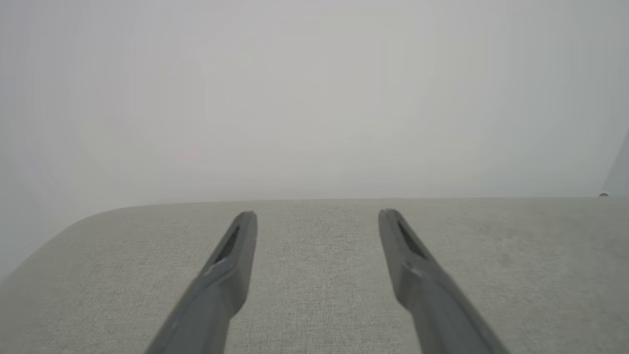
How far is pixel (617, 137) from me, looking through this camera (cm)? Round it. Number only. 61
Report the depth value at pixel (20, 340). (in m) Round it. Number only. 0.24
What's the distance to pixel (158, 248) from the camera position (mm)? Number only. 344
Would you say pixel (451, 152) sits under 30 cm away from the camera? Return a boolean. False
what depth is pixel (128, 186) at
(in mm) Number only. 553
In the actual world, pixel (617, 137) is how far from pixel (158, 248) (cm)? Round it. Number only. 87
